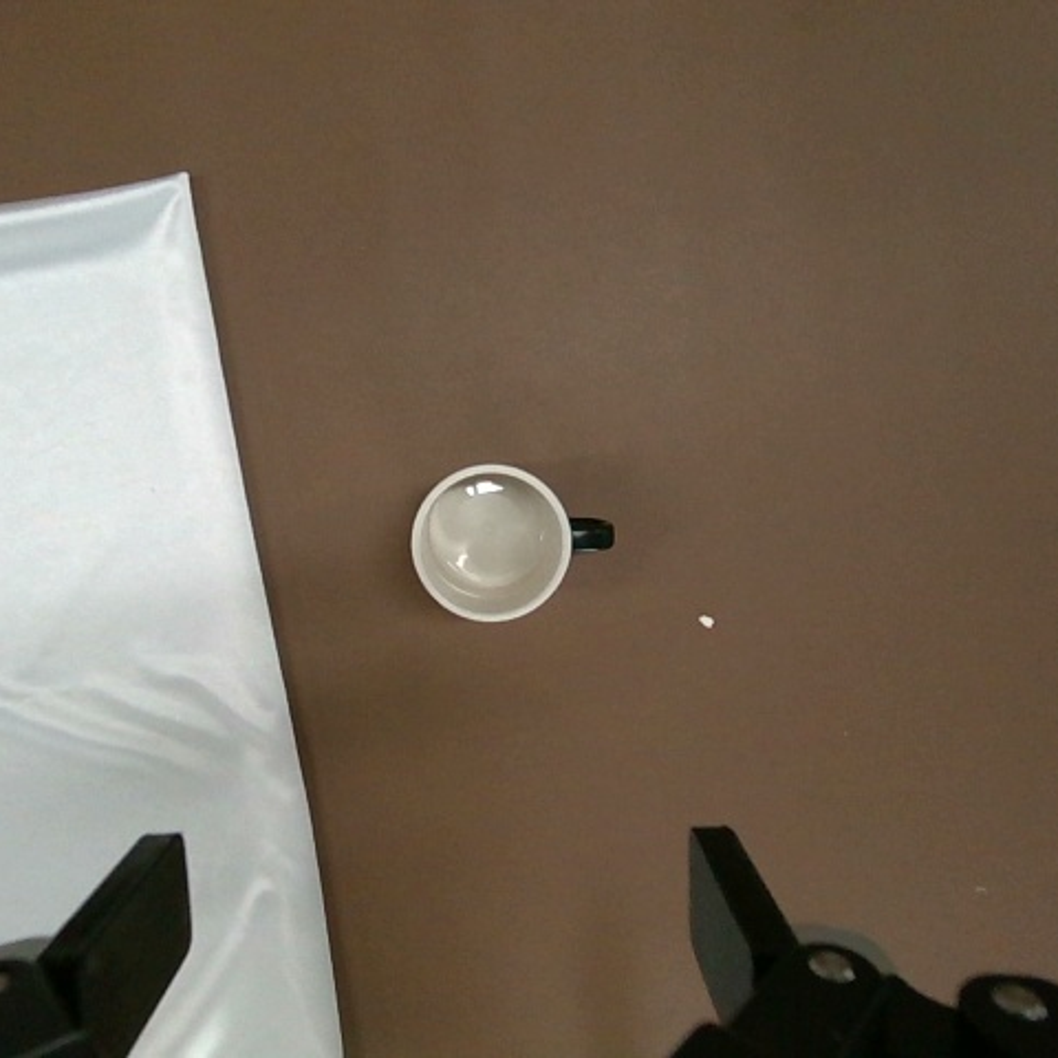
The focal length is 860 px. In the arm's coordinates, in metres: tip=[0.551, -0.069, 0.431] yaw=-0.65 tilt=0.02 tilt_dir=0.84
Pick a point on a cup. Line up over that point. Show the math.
Cup: pixel (494, 534)
Spot straight below the gripper: (474, 555)
Error right in the image: about 0.014 m
Error up in the image: about 0.015 m
Image right, in the arm's axes = (cos(yaw), sin(yaw)) = (cos(-0.65), sin(-0.65)) = (0.796, -0.605)
Image up, in the arm's axes = (-sin(yaw), cos(yaw)) = (0.605, 0.796)
Move = error right * image right + error up * image up = 0.014 * (0.796, -0.605) + 0.015 * (0.605, 0.796) = (0.020, 0.003) m
New position = tip + move = (0.551, -0.069) + (0.020, 0.003) = (0.571, -0.066) m
Length of the move = sqrt(0.020^2 + 0.003^2) = 0.02022 m
Lined up to begin with (within 0.02 m)? 0.02022 >= 0.02, so no
